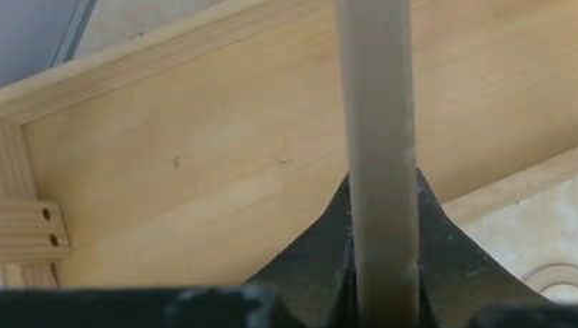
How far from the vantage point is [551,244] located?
0.47 metres

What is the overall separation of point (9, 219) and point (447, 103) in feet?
1.13

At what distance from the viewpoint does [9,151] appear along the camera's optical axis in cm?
54.9

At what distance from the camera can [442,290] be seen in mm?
77

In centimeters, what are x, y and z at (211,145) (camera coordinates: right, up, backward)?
(-6.4, 1.7, -54.2)

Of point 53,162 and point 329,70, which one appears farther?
point 53,162

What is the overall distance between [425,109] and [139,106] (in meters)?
0.25

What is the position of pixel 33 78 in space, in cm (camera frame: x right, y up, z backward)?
(-20.7, 7.2, -54.1)

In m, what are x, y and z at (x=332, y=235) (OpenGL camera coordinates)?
(0.007, -0.011, -0.102)

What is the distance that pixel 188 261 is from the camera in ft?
1.73

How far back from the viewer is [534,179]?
0.44 meters

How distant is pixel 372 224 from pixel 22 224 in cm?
47.5

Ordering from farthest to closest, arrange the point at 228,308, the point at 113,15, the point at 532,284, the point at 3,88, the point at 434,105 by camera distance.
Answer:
1. the point at 113,15
2. the point at 3,88
3. the point at 434,105
4. the point at 532,284
5. the point at 228,308

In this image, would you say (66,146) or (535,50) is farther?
(66,146)

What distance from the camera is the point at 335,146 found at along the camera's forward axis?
519 millimetres

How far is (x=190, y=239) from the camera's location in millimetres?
530

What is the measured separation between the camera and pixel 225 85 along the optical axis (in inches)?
21.63

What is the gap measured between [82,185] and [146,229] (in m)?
0.07

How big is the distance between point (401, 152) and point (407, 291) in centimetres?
1.8

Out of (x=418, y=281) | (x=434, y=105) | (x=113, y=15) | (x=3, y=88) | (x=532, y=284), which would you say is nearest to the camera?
(x=418, y=281)

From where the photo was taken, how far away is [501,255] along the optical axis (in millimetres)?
479

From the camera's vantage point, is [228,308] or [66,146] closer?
[228,308]

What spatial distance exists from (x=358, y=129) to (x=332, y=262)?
0.02 m
